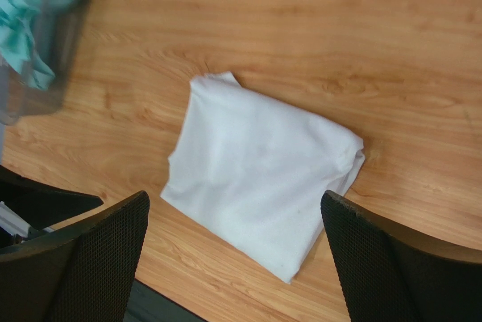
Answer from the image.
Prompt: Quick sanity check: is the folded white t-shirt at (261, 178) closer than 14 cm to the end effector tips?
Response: no

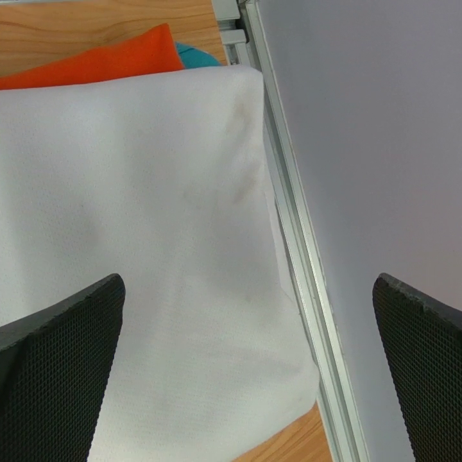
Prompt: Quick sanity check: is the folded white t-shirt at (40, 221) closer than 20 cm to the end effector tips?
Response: yes

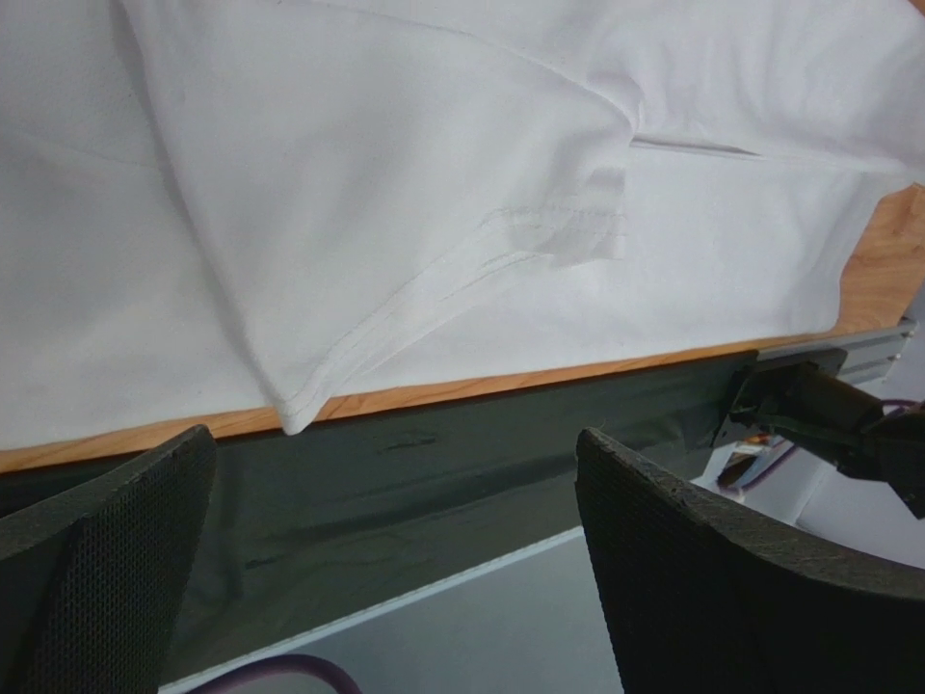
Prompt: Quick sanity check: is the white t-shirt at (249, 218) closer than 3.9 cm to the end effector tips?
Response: no

